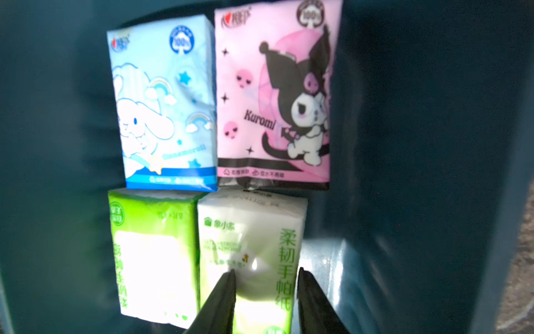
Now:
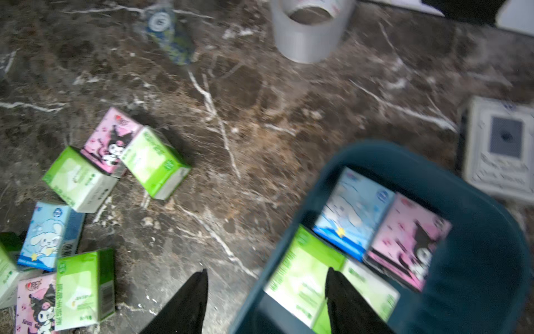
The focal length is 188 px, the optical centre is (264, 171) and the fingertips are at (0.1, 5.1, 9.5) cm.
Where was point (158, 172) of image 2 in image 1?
out of view
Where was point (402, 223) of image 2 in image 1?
[242, 71]
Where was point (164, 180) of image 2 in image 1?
out of view
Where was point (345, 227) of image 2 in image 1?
[156, 152]
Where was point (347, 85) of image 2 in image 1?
out of view
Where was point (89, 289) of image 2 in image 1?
out of view
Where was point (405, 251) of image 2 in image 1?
[268, 125]
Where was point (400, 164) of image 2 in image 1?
out of view
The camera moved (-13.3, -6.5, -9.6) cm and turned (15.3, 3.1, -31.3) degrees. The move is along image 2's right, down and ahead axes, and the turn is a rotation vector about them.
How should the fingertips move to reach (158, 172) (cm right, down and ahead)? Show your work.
Match in image 1: out of view, so can't triangulate
Depth: about 22.3 cm
Right of the camera = (x - centre x) * depth / focal length = (158 - 264) * 22.3 / 188 = -12.6 cm
Down from the camera = (y - centre y) * depth / focal length = (172 - 171) * 22.3 / 188 = 0.1 cm
From the fingertips = (right, down, depth) - fingertips = (-12.6, 0.1, 22.3) - (0.1, 5.1, 9.5) = (-12.7, -5.0, 12.8) cm
Between the fingers? no
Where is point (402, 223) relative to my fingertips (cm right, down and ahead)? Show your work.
Match in image 1: (242, 71)
Lens distortion: small
Without the rotation = (242, 71) rotated by (-15.3, -3.1, 31.3) degrees = (272, 127)
Shift in x = 272 - 402 = -130 px
Pixels from centre = 272 - 264 = 8 px
Depth = (focal length * move right - pixels from centre * move ahead) / shift = (188 * (-13.3) - 8 * (-9.6)) / (-130) = (-2500.4 - (-76.8)) / (-130) = -2423.6 / (-130) = 18.6 cm
Right of the camera: about 13.7 cm
Down from the camera: about 4.8 cm
From the fingertips = (right, down, depth) - fingertips = (13.7, 4.8, 18.6) - (0.1, 5.1, 9.5) = (13.6, -0.3, 9.1) cm
Between the fingers? no
